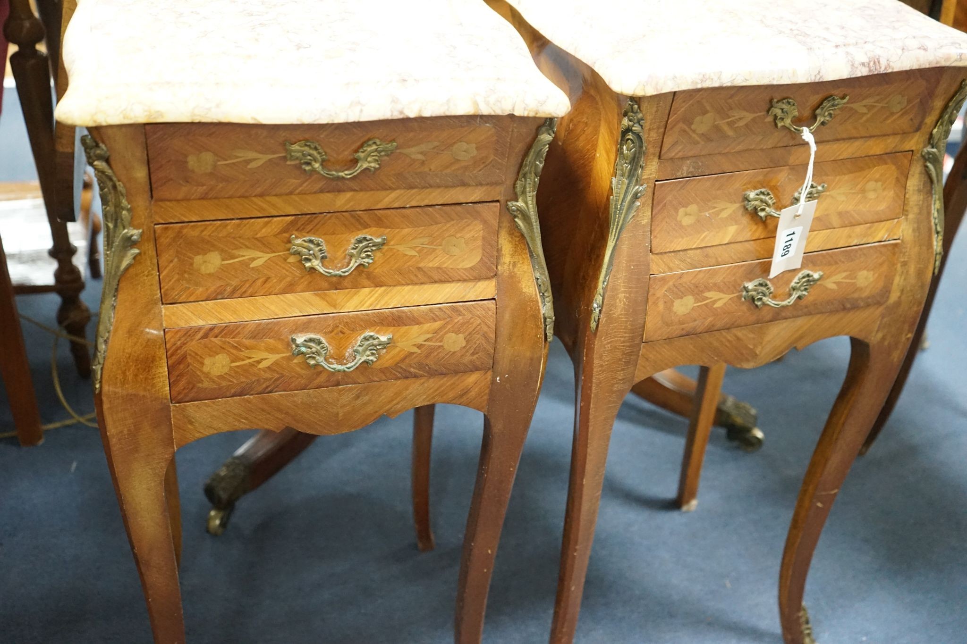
- the floral marquetry inlay at (260, 158) vs the white auction tag at (791, 237) (larger): floral marquetry inlay
- physical length of the marquetry inlaid drawer at (326, 156) (inches): 10.7
- point-to-point distance the white auction tag at (791, 237)–the slender tapered leg at (423, 476) (inches): 21.6
- farther from viewpoint the white auction tag at (791, 237) vs the slender tapered leg at (423, 476): slender tapered leg
